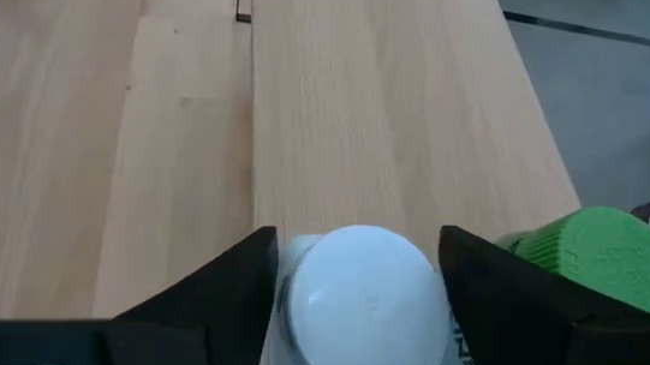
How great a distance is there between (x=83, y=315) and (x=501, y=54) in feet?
1.141

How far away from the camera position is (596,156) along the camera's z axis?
1.699m

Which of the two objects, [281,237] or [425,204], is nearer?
[281,237]

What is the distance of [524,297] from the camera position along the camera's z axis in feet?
0.226

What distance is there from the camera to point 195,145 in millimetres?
343

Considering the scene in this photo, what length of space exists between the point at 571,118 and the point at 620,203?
16.74 inches

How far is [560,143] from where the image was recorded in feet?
5.494

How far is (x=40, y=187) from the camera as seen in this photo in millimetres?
293

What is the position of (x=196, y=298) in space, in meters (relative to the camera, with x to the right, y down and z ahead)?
(-0.021, 0.019, 0.065)

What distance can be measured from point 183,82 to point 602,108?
2.115m

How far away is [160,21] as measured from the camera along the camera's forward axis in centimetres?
39.2

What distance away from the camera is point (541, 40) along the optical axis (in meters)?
1.996

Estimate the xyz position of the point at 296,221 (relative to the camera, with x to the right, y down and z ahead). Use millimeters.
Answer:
(-14, 18, 181)

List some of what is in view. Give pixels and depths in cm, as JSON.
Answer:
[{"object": "white cap", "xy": [362, 298], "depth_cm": 8.8}, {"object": "light-wood shelf", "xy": [391, 112], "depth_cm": 22.7}]

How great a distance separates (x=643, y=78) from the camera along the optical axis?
2074 mm

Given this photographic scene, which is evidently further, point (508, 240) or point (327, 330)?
point (508, 240)

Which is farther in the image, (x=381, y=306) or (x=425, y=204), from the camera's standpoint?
(x=425, y=204)
